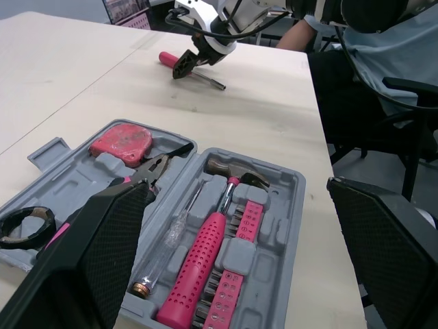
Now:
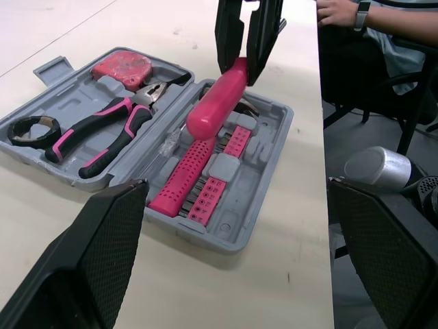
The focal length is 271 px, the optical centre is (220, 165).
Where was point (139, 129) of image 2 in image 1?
[142, 215]
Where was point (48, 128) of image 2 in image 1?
[41, 221]
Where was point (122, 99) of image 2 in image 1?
[122, 179]
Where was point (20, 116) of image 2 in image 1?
[10, 209]
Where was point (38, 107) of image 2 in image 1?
[31, 196]
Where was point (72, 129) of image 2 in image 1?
[68, 223]
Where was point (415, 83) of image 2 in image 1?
[412, 120]
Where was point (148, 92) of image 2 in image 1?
[150, 169]
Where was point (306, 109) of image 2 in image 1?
[316, 170]
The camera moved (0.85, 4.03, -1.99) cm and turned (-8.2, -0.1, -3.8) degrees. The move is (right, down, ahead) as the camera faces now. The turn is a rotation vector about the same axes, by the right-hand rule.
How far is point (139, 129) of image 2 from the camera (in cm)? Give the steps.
Same point in image 1: (142, 215)
Lens distortion: small
Without the rotation = (142, 215) rotated by (8.2, 0.1, 3.8) degrees = (142, 171)
Disparity in y = 171 - 129 = 42 px
Pixels from centre = 171 - 165 = 6 px
Depth = (focal length · move down - pixels from centre · move ahead) / disparity = (271 · 4.03 - 6 · (-1.99)) / 42 = (1092.13 - (-11.94)) / 42 = 1104.07 / 42 = 26.3 cm
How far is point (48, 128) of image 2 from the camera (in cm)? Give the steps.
Same point in image 1: (41, 221)
Lens distortion: small
Without the rotation = (41, 221) rotated by (8.2, 0.1, 3.8) degrees = (43, 170)
Disparity in y = 170 - 128 = 42 px
Pixels from centre = 170 - 165 = 5 px
Depth = (focal length · move down - pixels from centre · move ahead) / disparity = (271 · 4.03 - 5 · (-1.99)) / 42 = (1092.13 - (-9.95)) / 42 = 1102.08 / 42 = 26.2 cm
